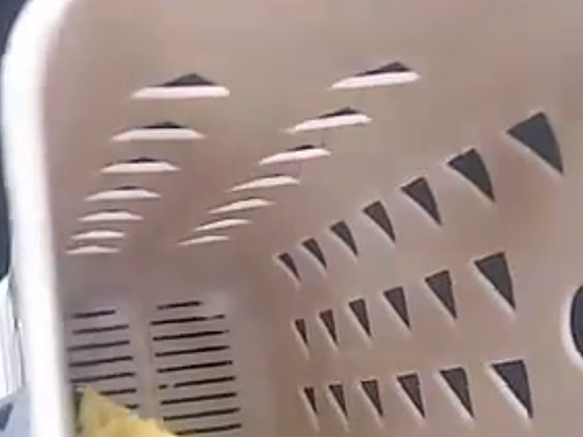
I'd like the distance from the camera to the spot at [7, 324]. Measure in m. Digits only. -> 0.224
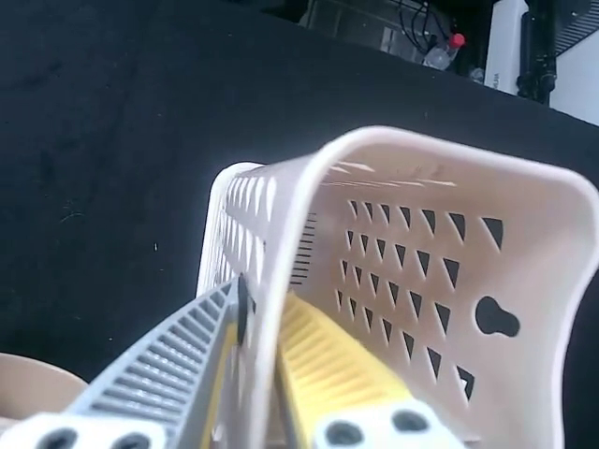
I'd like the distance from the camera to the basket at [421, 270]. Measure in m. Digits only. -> 0.160
